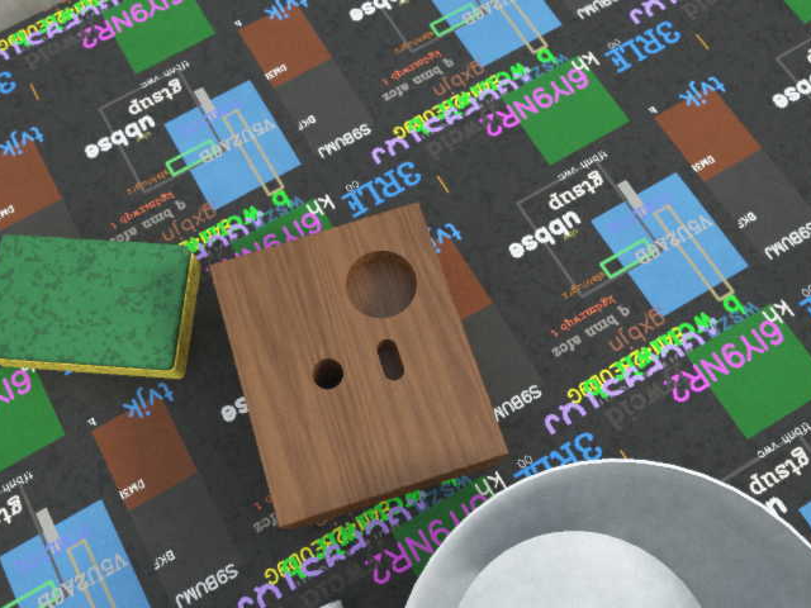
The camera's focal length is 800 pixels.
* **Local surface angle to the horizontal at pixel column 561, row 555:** 0 degrees
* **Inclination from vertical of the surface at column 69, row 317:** 90 degrees
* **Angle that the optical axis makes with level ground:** 73 degrees
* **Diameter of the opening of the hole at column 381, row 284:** 3 cm
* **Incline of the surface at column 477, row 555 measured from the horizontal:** 62 degrees
